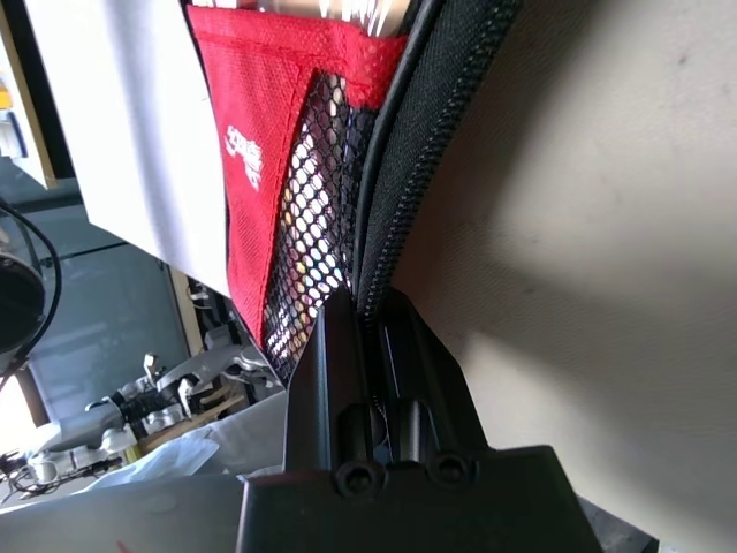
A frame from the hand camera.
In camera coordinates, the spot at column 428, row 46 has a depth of 9 cm.
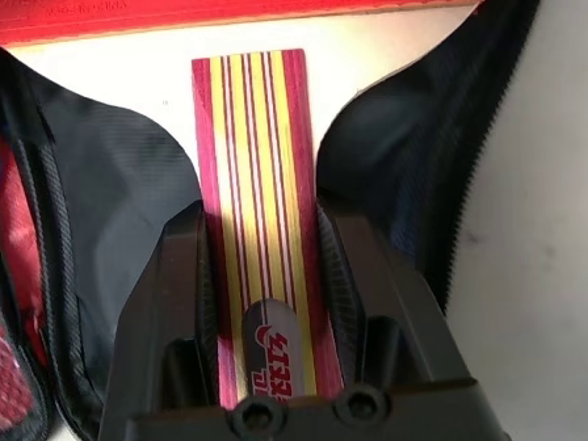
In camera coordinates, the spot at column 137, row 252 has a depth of 16 cm.
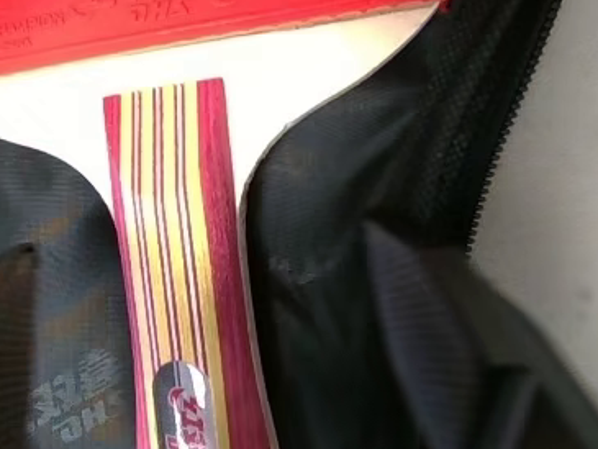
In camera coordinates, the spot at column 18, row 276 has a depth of 11 cm.
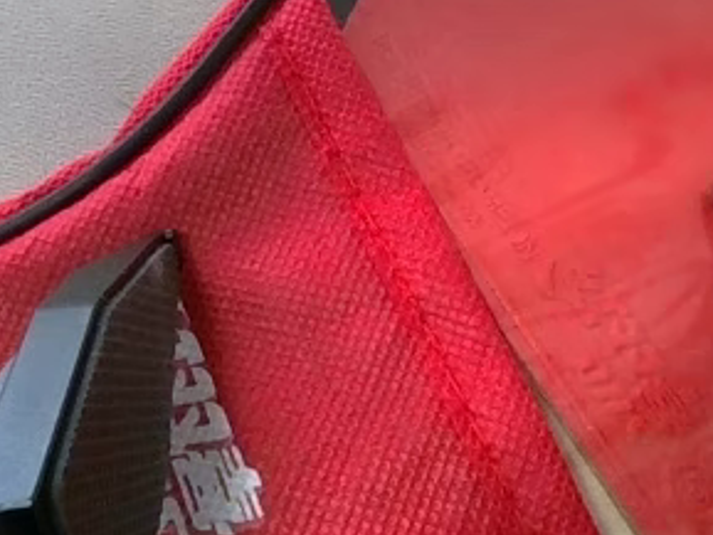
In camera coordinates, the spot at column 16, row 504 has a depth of 8 cm.
